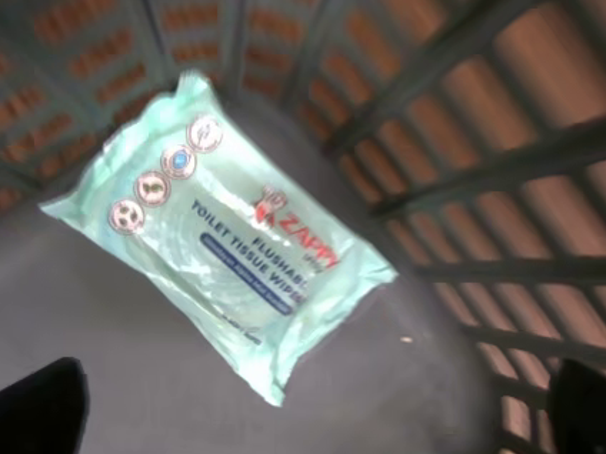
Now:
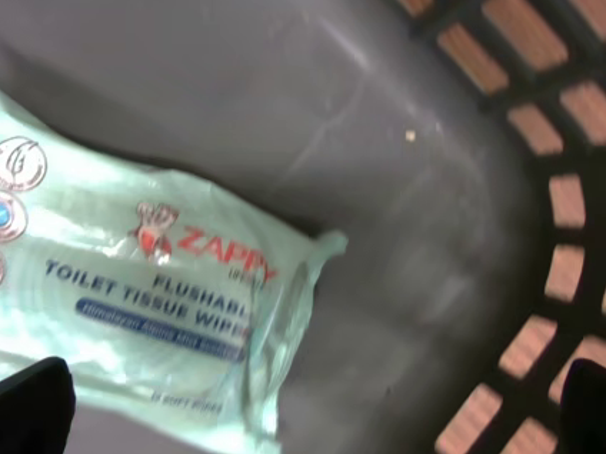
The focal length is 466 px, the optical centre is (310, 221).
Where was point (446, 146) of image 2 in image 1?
[433, 351]
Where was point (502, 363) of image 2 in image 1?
out of view
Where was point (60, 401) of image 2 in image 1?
on the gripper
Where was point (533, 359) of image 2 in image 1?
out of view
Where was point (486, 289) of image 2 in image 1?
out of view
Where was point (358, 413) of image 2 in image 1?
out of view
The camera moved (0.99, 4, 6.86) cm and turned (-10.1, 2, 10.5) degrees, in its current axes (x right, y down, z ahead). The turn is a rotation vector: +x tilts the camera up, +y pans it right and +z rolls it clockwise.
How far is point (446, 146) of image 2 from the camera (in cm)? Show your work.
In image 1: (433, 351)
Lens distortion: small
Without the rotation = (433, 351) rotated by (10.1, -2, -10.5) degrees = (426, 244)
Disparity in y = 244 - 146 = 98 px
Pixels from centre = 244 - 221 = 23 px
Depth = (focal length × move down - pixels from centre × move ahead) / disparity = (466 × 4 - 23 × 6.86) / 98 = (1864 - 157.78) / 98 = 1706.22 / 98 = 17.4 cm
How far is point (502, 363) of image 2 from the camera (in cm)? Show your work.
In image 1: out of view, so can't triangulate
Estimated depth ≈ 16.7 cm
